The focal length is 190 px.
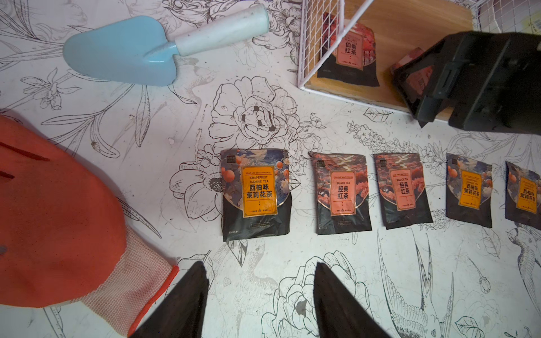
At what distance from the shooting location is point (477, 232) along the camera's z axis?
273 millimetres

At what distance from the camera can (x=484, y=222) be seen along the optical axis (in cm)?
27.4

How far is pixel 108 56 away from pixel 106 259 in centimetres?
17.7

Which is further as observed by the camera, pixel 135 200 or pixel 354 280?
pixel 354 280

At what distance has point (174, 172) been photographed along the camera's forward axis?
7.62 inches

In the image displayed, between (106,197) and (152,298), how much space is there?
92 mm

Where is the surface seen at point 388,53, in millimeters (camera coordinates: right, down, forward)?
(172, -142, 256)

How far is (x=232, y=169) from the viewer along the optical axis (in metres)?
0.201

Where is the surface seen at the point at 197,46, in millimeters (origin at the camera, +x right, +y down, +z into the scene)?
(-67, -118, 201)

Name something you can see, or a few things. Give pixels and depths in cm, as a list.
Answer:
- orange glove (58, 219): 16.0 cm
- blue trowel (122, 49): 19.0 cm

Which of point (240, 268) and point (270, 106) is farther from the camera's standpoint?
point (270, 106)

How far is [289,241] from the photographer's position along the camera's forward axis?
21.1 centimetres

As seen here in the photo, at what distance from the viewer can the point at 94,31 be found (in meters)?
0.182

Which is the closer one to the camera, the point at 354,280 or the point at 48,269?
the point at 48,269

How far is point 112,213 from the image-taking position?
0.168m

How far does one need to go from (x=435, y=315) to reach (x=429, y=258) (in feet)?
0.209

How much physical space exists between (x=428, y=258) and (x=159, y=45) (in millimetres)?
406

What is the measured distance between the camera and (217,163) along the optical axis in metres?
0.204
